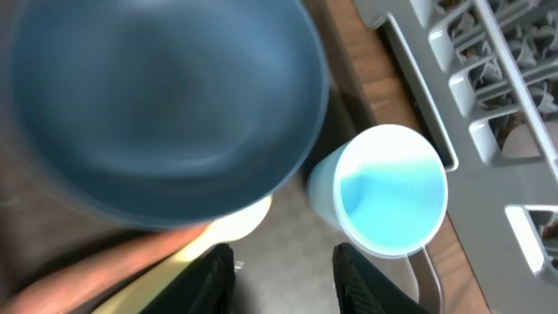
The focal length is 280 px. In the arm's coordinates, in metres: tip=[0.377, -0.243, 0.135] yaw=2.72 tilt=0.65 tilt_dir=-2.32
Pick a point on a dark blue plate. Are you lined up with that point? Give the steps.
Dark blue plate: pixel (157, 104)
Where the gripper would land if lowered straight down: (240, 224)
Offset right in the picture ≈ -0.066 m
Offset up in the picture ≈ 0.092 m
Picture right, in the arm's axes = (cos(yaw), sin(yaw)) = (cos(2.72), sin(2.72)) = (-0.912, 0.409)
Picture up, in the arm's axes = (-sin(yaw), cos(yaw)) = (-0.409, -0.912)
Move = offset right * picture right + offset up * picture up = -0.066 * (-0.912, 0.409) + 0.092 * (-0.409, -0.912) = (0.023, -0.111) m
Goal = tip + move = (0.377, -0.243) + (0.023, -0.111) = (0.400, -0.354) m
Length of the move = sqrt(0.023^2 + (-0.111)^2) = 0.113 m
Lined up (within 0.02 m)? 0.113 >= 0.02, so no
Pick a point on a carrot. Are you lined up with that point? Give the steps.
Carrot: pixel (104, 267)
Where the gripper would land if lowered straight down: (240, 224)
Offset right in the picture ≈ -0.087 m
Offset up in the picture ≈ -0.025 m
Picture right, in the arm's axes = (cos(yaw), sin(yaw)) = (cos(2.72), sin(2.72)) = (-0.912, 0.409)
Picture up, in the arm's axes = (-sin(yaw), cos(yaw)) = (-0.409, -0.912)
Move = offset right * picture right + offset up * picture up = -0.087 * (-0.912, 0.409) + (-0.025) * (-0.409, -0.912) = (0.090, -0.013) m
Goal = tip + move = (0.377, -0.243) + (0.090, -0.013) = (0.467, -0.256) m
Length of the move = sqrt(0.090^2 + (-0.013)^2) = 0.091 m
Lined up (within 0.02 m)? 0.091 >= 0.02, so no
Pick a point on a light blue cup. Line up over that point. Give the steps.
Light blue cup: pixel (383, 196)
Where the gripper would land if lowered straight down: (240, 224)
Offset right in the picture ≈ 0.099 m
Offset up in the picture ≈ 0.022 m
Picture right, in the arm's axes = (cos(yaw), sin(yaw)) = (cos(2.72), sin(2.72)) = (-0.912, 0.409)
Picture up, in the arm's axes = (-sin(yaw), cos(yaw)) = (-0.409, -0.912)
Move = offset right * picture right + offset up * picture up = 0.099 * (-0.912, 0.409) + 0.022 * (-0.409, -0.912) = (-0.099, 0.020) m
Goal = tip + move = (0.377, -0.243) + (-0.099, 0.020) = (0.278, -0.223) m
Length of the move = sqrt((-0.099)^2 + 0.020^2) = 0.101 m
Lined up before the move (within 0.02 m)? 0.101 >= 0.02, so no
